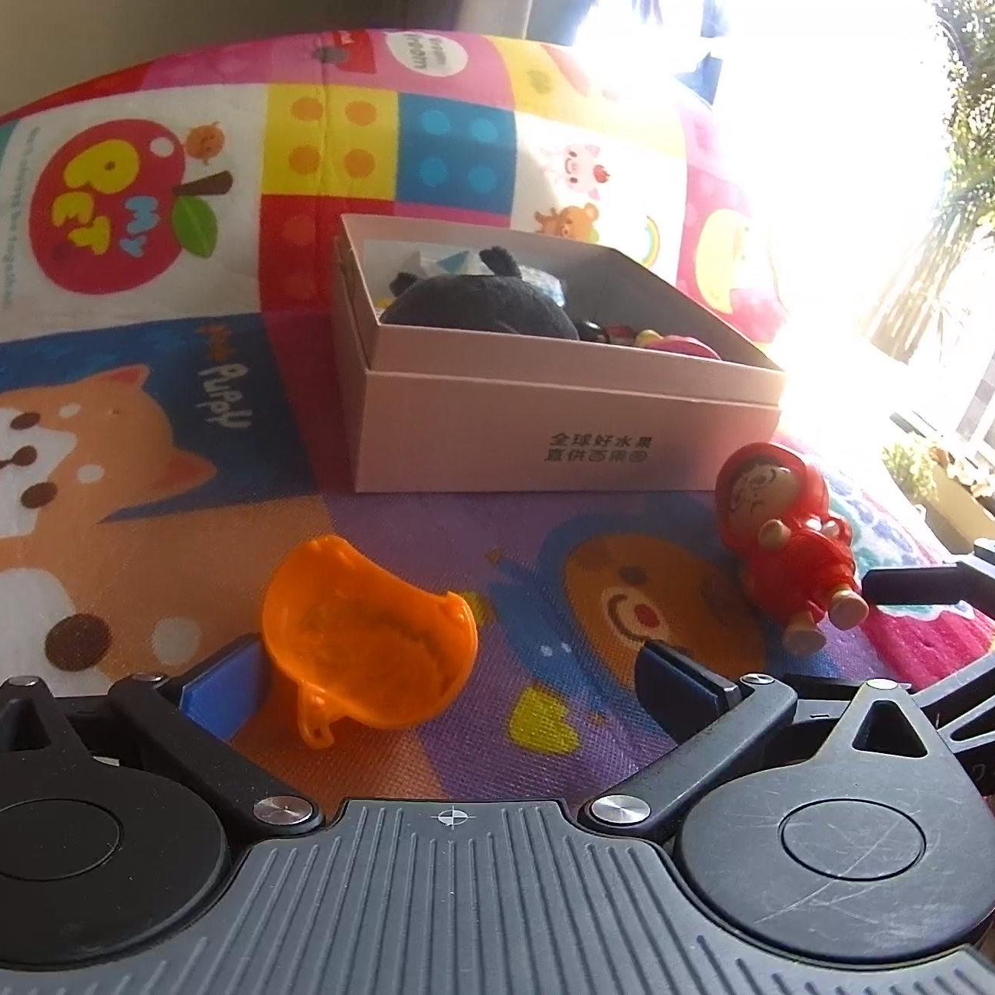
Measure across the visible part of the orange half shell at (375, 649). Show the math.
Real size ≈ 5.1 cm
Edge pixels: (330, 534), (407, 728)
Size in pixels = √((407 - 330)² + (728 - 534)²) = 209 px
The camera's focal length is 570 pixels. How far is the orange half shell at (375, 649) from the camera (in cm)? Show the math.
Distance from the camera = focal length · real size / size in pixels = 570 · 5.1 / 209 = 13.9 cm
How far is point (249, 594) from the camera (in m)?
0.171
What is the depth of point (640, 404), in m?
0.216
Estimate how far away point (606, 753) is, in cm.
14.6
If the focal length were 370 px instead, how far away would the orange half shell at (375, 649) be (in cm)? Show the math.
Distance from the camera = focal length · real size / size in pixels = 370 · 5.1 / 209 = 9.0 cm
